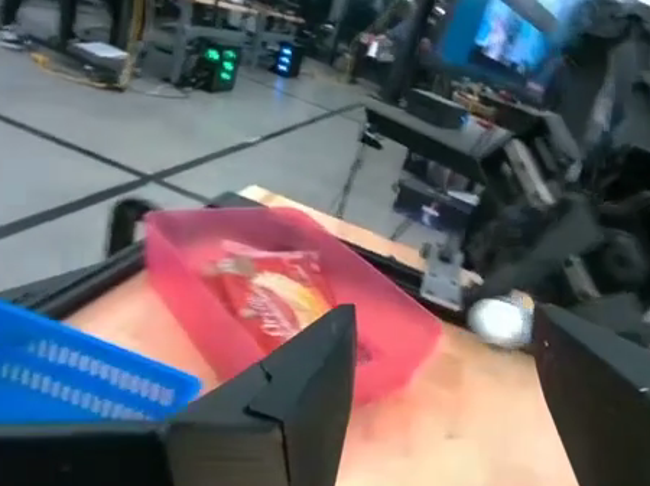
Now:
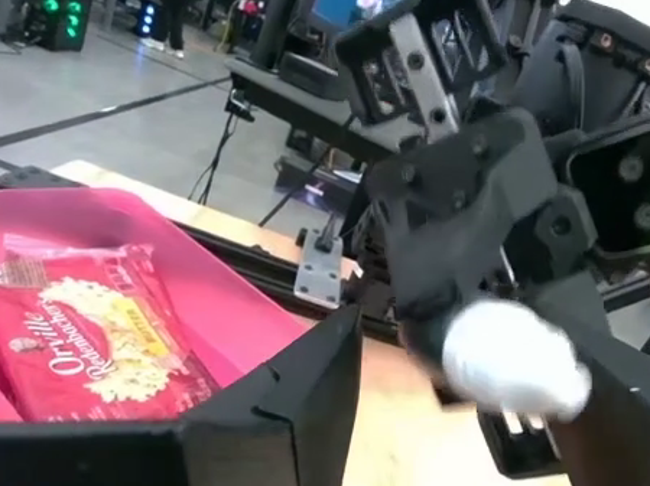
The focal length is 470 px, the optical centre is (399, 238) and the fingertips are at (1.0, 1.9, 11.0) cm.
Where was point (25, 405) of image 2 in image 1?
[253, 352]
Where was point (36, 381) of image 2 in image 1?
[258, 338]
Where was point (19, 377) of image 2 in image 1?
[249, 334]
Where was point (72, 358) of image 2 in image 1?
[275, 325]
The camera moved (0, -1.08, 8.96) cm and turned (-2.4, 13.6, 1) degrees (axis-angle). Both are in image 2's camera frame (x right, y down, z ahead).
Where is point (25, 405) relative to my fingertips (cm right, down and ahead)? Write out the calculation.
Same point in image 1: (253, 352)
Lens distortion: small
With the camera's turn undone = (253, 352) rotated by (2.4, -13.6, -1) degrees = (123, 347)
Parallax in x = 123 − 25 = 98 px
Pixels from centre = 123 − 399 = -276 px
Depth = (focal length × move right − pixels from centre × move ahead) / parallax = (470 × 0 − (-276) × 8.96) / 98 = (0 − (-2472.96)) / 98 = 2472.96 / 98 = 25.2 cm
Right of the camera ≈ -20.4 cm
Down from the camera ≈ 9.1 cm
Offset = (right, down, depth) − fingertips = (-20.4, 9.1, 25.2) − (1.0, 1.9, 11.0) = (-21.4, 7.2, 14.2) cm
If I closed now, would that point be between the fingertips? no
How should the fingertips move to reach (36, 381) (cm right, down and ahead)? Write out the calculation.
Same point in image 1: (258, 338)
Lens distortion: small
With the camera's turn undone = (258, 338) rotated by (2.4, -13.6, -1) degrees = (128, 331)
Parallax in x = 128 − 36 = 92 px
Pixels from centre = 128 − 399 = -271 px
Depth = (focal length × move right − pixels from centre × move ahead) / parallax = (470 × 0 − (-271) × 8.96) / 92 = (0 − (-2428.16)) / 92 = 2428.16 / 92 = 26.4 cm
Right of the camera ≈ -20.7 cm
Down from the camera ≈ 8.2 cm
Offset = (right, down, depth) − fingertips = (-20.7, 8.2, 26.4) − (1.0, 1.9, 11.0) = (-21.7, 6.3, 15.4) cm
If I closed now, would that point be between the fingertips? no
